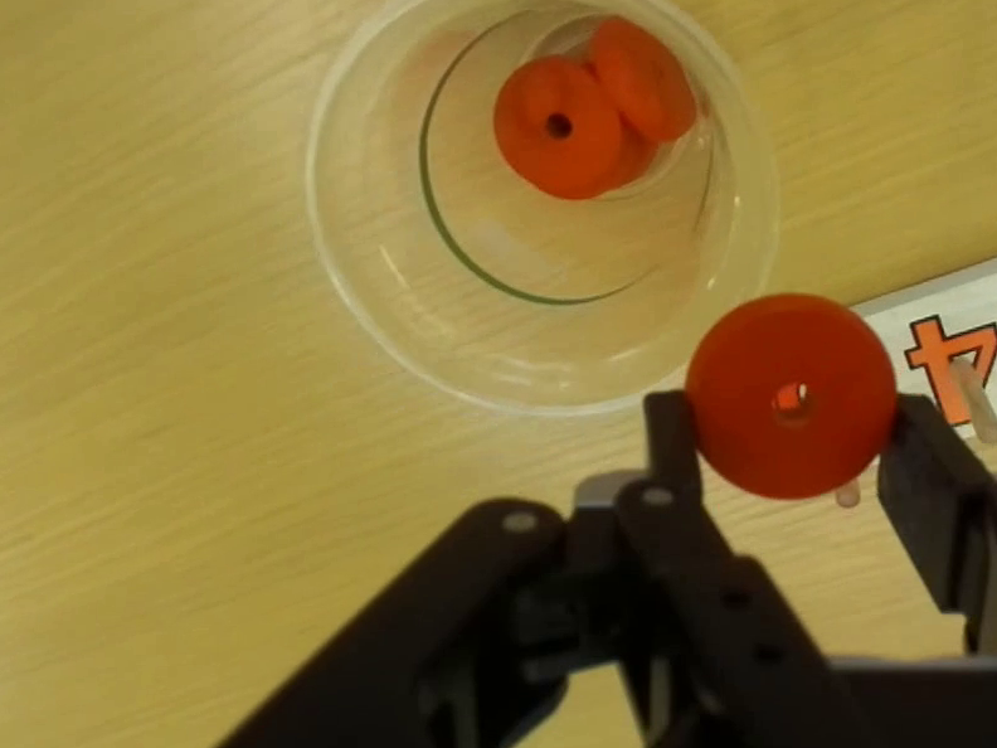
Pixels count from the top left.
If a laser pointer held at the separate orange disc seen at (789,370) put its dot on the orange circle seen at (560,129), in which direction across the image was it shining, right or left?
Left.
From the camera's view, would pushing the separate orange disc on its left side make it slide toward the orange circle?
No.
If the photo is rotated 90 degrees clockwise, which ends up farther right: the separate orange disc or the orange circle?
The orange circle.
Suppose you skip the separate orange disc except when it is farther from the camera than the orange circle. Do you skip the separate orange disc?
Yes.
